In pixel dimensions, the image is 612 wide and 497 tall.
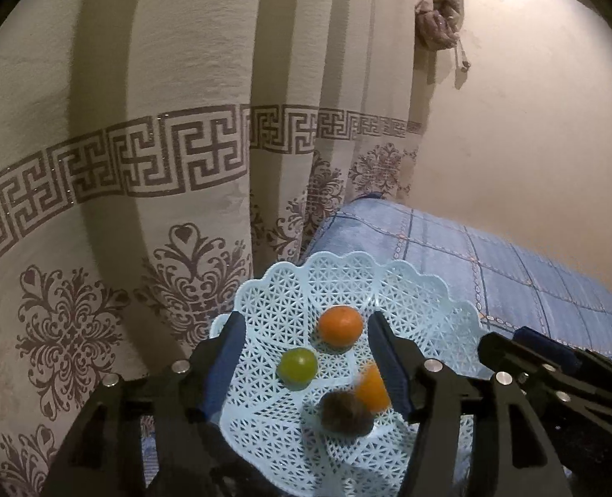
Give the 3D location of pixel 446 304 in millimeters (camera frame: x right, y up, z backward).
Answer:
(131, -52, -208)

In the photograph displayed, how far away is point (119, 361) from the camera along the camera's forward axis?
0.19 m

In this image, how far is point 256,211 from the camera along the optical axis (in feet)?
0.92

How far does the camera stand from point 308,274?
238 millimetres

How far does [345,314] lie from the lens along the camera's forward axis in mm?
208

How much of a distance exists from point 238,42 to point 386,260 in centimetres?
29.8

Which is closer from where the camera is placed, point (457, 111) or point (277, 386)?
point (277, 386)

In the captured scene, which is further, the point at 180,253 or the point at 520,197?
the point at 520,197

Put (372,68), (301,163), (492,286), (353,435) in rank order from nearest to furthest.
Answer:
1. (353,435)
2. (301,163)
3. (492,286)
4. (372,68)

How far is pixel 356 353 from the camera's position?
8.25 inches

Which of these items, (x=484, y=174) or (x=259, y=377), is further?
(x=484, y=174)

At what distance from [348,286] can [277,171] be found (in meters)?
0.13

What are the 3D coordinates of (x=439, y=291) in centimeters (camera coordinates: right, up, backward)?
(12.6, -4.0, -21.5)

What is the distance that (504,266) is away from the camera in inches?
13.75

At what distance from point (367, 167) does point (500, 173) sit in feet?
2.47

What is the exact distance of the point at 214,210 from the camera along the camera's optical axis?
157 mm

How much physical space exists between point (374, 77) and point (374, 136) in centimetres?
14.6

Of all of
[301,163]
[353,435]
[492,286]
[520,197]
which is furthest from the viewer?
[520,197]

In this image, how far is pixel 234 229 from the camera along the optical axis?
17.8 cm

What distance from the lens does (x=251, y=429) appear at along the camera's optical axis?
12.1cm

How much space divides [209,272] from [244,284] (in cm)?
3.4

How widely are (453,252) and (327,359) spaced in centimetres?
28.9

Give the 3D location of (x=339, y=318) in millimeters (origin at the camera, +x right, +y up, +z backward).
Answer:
(27, -58, -204)
